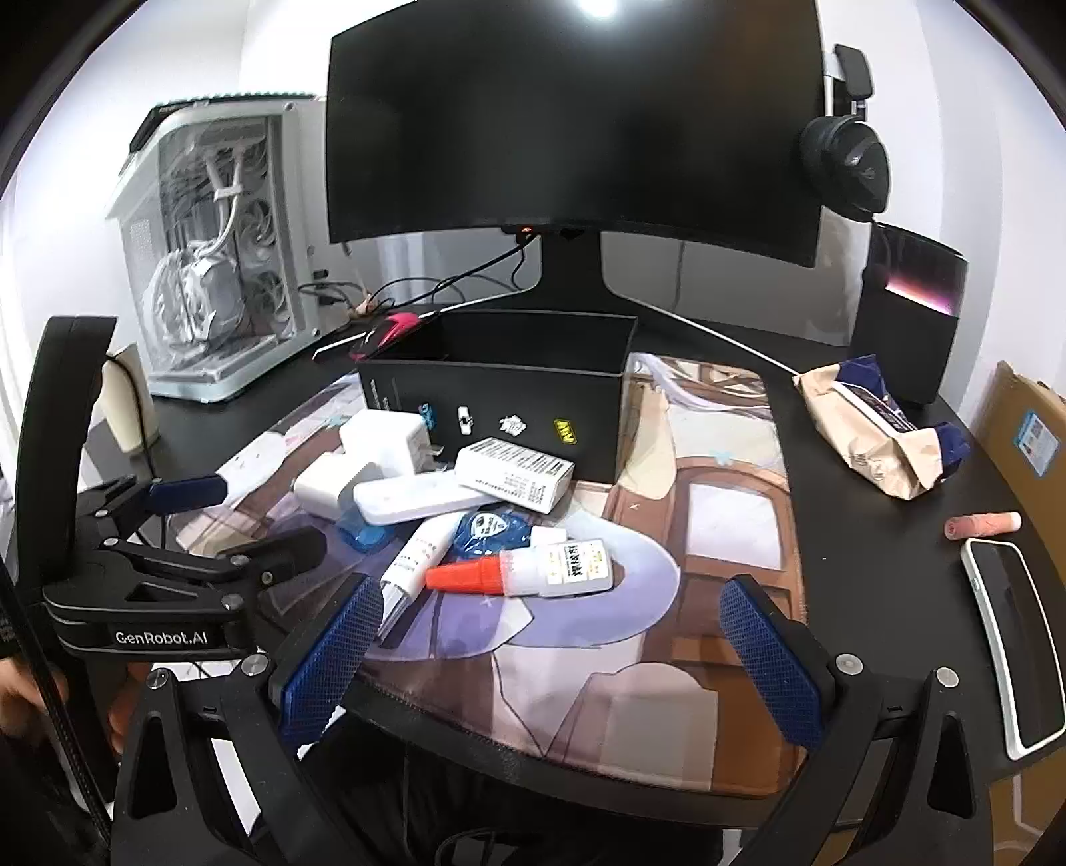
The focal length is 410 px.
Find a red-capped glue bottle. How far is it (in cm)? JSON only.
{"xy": [571, 566], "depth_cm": 17.7}
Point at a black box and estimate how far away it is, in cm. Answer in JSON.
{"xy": [538, 380], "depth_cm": 22.0}
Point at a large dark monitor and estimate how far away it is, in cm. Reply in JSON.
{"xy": [619, 115], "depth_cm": 28.7}
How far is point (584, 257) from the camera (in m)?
0.520
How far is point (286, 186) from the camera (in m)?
0.377
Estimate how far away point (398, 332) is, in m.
0.434
